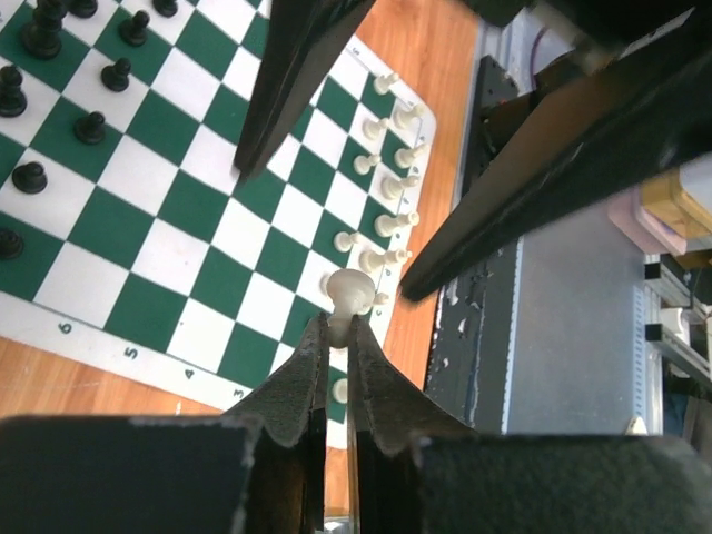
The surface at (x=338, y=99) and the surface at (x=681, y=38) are 34 cm apart.
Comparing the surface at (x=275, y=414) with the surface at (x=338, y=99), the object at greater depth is the surface at (x=338, y=99).
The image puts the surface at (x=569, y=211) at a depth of 11 cm.
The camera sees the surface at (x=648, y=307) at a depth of 82 cm.
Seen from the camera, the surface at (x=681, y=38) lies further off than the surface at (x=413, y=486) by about 5 cm.
